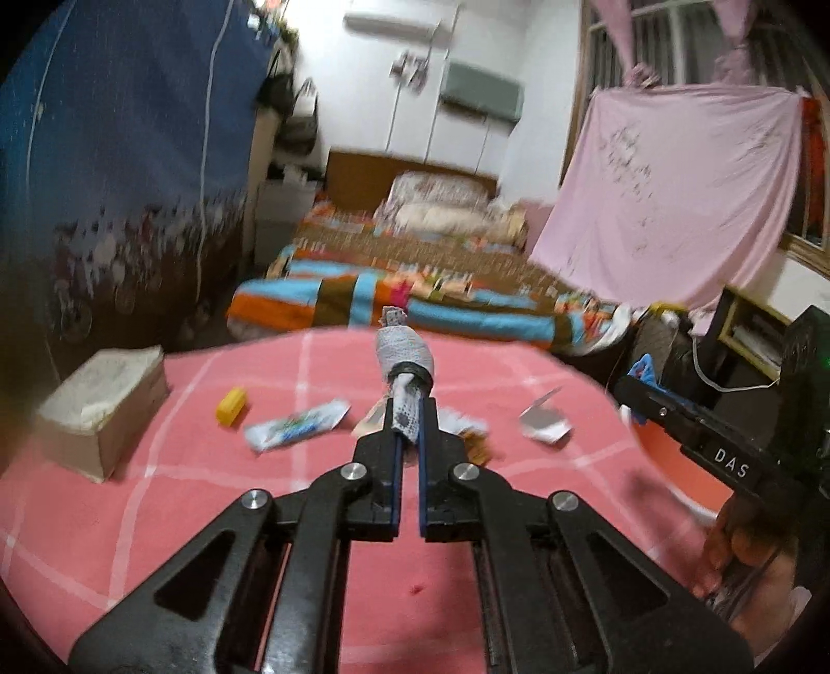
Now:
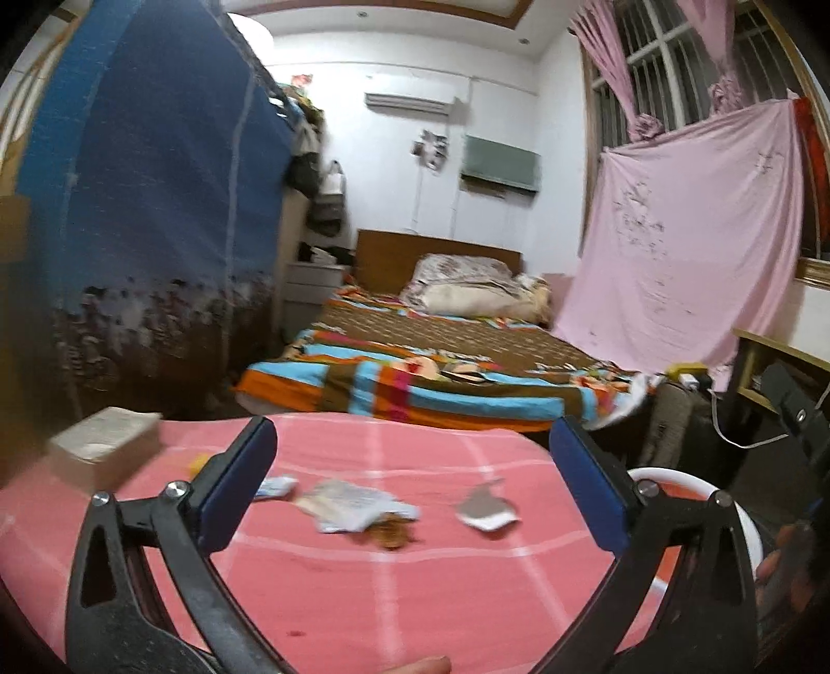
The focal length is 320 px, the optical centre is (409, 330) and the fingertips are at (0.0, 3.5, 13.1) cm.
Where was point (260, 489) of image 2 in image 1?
[310, 422]
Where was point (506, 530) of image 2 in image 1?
[565, 441]
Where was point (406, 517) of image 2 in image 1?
[481, 433]
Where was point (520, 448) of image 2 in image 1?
[548, 362]
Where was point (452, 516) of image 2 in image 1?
[517, 429]
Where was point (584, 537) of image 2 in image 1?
[630, 447]
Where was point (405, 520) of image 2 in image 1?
[481, 436]
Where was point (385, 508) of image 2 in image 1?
[460, 425]
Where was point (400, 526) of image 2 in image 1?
[479, 443]
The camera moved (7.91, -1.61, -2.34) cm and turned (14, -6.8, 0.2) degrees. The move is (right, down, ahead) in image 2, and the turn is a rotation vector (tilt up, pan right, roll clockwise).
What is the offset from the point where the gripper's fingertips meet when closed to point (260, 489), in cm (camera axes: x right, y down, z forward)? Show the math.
In image 1: (310, 422)
Lens distortion: too large to triangulate
Estimated depth ≈ 21.6 cm
Right of the camera ≈ -12.1 cm
Down from the camera ≈ 12.9 cm
From the fingertips = (right, down, depth) − fingertips = (-12.1, 12.9, 21.6) − (0.0, 3.5, 13.1) = (-12.1, 9.4, 8.5) cm
Between the fingers? no
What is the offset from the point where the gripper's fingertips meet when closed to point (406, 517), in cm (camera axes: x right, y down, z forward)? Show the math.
In image 1: (481, 433)
Lens distortion: large, but it has little effect on this depth
Without the rotation = (481, 433) rotated by (-14, 6.8, -0.2) degrees = (535, 535)
Parallax in x = 535 − 406 = 129 px
Pixels from centre = 535 − 409 = 126 px
Depth = (focal length × move right − pixels from centre × move ahead) / parallax = (320 × 7.91 − 126 × (-2.34)) / 129 = (2531.2 − (-294.84)) / 129 = 2826.04 / 129 = 21.9 cm
Right of the camera ≈ -0.2 cm
Down from the camera ≈ 14.6 cm
From the fingertips = (right, down, depth) − fingertips = (-0.2, 14.6, 21.9) − (0.0, 3.5, 13.1) = (-0.2, 11.1, 8.8) cm
Between the fingers? no
